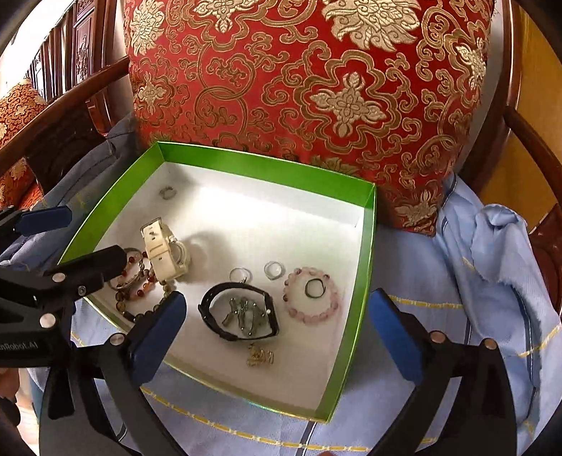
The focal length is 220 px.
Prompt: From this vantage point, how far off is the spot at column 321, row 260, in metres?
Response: 0.22 metres.

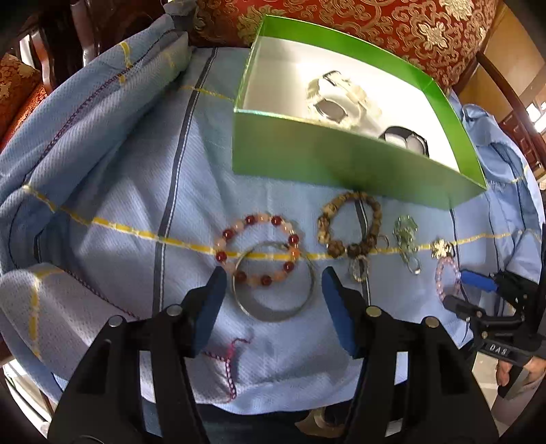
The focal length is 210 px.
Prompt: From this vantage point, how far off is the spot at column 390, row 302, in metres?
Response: 0.15 metres.

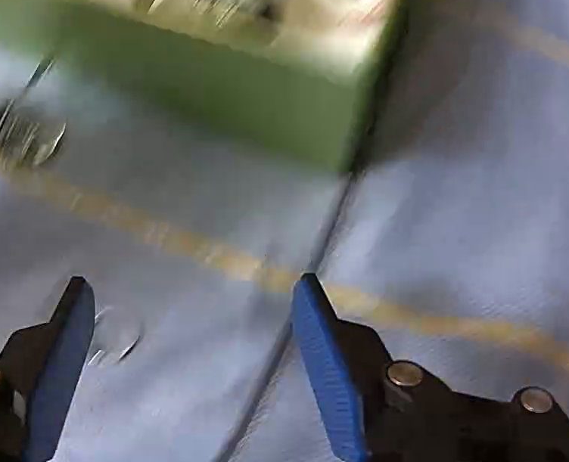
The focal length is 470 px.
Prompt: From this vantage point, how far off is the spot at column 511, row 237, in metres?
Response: 0.18 metres.

